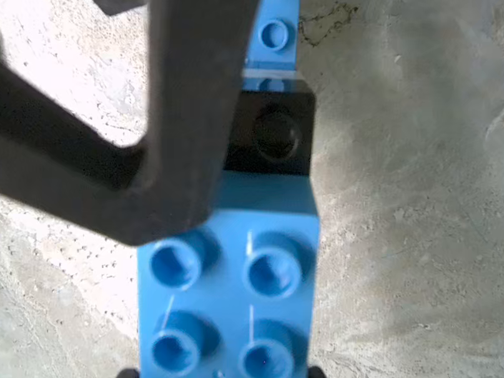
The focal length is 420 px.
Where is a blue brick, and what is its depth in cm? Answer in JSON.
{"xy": [224, 277], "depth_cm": 7.0}
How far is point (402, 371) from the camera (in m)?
0.219
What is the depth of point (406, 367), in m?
0.219
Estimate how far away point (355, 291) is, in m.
0.215
